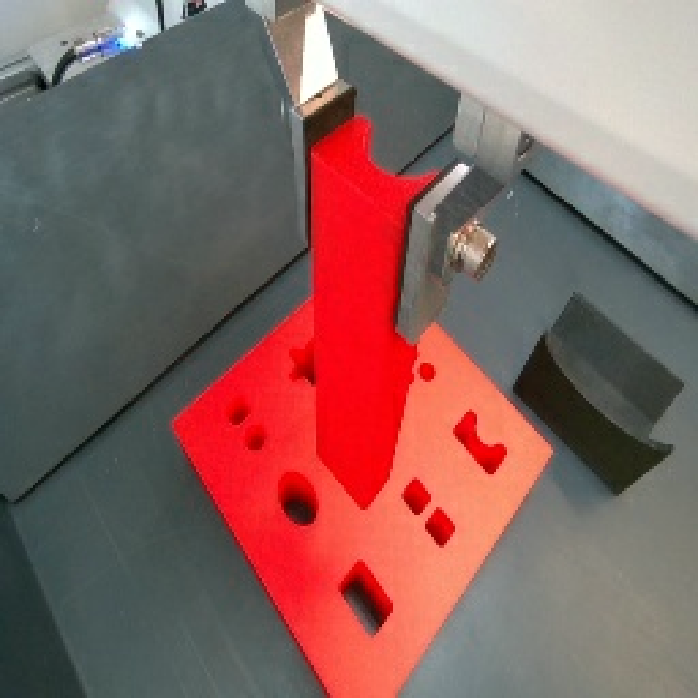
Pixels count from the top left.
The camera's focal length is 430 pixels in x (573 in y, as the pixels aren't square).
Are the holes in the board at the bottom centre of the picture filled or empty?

The visible holes are empty.

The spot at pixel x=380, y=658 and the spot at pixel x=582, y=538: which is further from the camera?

spot at pixel x=582, y=538

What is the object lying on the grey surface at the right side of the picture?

It is a dark block with a curved, concave face.

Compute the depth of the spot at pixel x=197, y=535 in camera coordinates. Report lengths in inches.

14.1

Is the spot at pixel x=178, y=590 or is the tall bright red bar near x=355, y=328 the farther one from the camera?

spot at pixel x=178, y=590

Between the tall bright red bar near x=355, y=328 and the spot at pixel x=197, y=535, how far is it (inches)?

10.5

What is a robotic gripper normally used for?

It is normally used for grasping, holding and moving objects.

